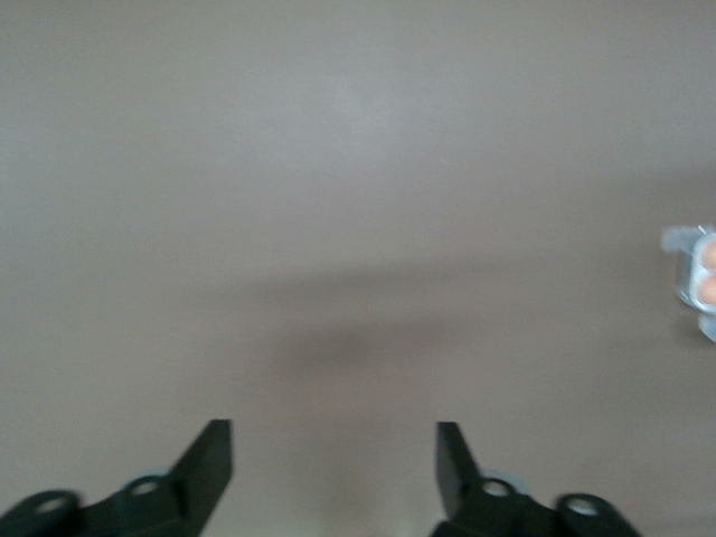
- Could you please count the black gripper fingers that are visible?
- There are two black gripper fingers visible.
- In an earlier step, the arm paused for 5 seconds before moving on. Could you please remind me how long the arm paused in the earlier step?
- 5 seconds
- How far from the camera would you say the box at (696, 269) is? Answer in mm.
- It's 561 millimetres away.
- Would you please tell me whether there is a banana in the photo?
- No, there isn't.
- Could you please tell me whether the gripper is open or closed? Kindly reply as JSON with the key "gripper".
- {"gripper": "open"}
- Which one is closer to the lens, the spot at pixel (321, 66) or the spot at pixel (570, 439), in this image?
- That would be the spot at pixel (321, 66).
